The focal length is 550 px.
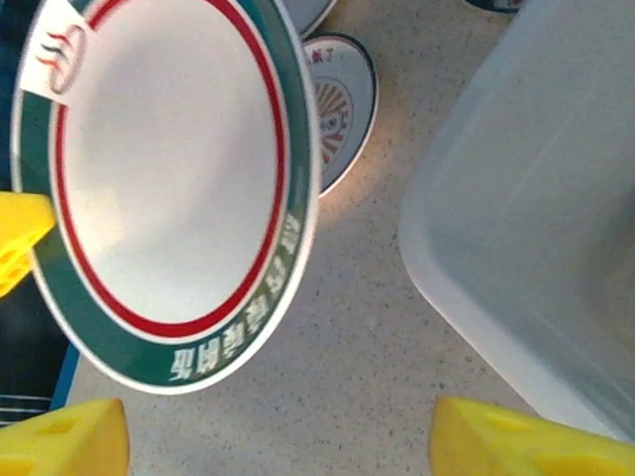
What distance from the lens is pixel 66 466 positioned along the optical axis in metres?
0.067

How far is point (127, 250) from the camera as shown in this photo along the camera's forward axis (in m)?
0.233

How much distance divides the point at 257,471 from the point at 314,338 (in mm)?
124

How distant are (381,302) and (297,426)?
0.125m

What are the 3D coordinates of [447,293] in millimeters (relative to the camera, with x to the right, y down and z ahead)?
(45, 19, 196)

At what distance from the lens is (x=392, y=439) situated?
0.394 meters

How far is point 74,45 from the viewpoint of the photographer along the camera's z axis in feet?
0.752

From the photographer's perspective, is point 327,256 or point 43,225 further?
point 327,256

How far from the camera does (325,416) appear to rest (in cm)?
43.6

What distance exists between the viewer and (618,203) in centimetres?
28.9

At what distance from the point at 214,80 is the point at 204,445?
16.51 inches

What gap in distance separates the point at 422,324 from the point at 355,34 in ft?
0.946

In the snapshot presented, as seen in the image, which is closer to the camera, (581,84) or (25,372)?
(581,84)

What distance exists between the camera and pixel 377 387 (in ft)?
1.353

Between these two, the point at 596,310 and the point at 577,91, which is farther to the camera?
the point at 596,310

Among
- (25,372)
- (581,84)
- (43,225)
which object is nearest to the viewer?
(581,84)

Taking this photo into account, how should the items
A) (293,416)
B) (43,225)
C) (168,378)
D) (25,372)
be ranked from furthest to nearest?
(25,372) > (293,416) > (43,225) > (168,378)

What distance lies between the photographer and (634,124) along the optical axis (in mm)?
257

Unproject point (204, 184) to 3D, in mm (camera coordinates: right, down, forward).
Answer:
(-42, -20, 201)

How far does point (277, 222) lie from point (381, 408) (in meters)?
0.273

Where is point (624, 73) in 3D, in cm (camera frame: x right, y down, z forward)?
(12.6, -6.8, 23.2)

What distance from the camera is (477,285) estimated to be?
8.02 inches

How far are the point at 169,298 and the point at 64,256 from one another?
0.070 m
